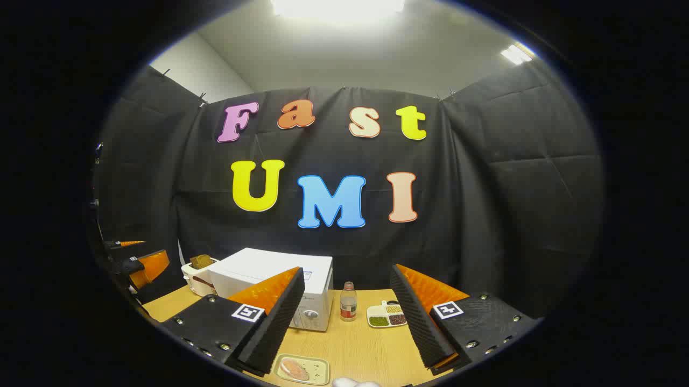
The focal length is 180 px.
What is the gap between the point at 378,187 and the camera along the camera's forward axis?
86.9cm

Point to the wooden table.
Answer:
(360, 344)

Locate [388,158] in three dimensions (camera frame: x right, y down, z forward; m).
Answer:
(0.232, -0.237, 0.877)

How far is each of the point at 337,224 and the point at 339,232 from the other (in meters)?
0.049

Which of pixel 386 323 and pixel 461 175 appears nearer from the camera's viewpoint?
pixel 386 323

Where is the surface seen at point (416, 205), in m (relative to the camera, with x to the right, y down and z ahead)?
(0.382, 0.050, 0.856)

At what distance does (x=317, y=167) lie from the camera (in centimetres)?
86.9

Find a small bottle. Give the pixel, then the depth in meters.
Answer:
(348,302), 0.477 meters

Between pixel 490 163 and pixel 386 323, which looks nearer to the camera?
pixel 386 323

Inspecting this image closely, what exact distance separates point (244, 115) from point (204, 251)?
0.995m

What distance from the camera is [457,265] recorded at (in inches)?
29.37

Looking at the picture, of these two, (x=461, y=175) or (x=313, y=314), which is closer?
(x=313, y=314)

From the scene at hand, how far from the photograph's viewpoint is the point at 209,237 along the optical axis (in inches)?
29.66

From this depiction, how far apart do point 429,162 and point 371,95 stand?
595 mm

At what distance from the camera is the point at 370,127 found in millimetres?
888

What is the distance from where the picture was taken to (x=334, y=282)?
82.6cm

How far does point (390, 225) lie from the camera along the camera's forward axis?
2.799 feet

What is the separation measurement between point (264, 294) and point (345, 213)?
30.52 inches

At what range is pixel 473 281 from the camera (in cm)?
57.1

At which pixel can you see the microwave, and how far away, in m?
(240, 268), 0.462 m
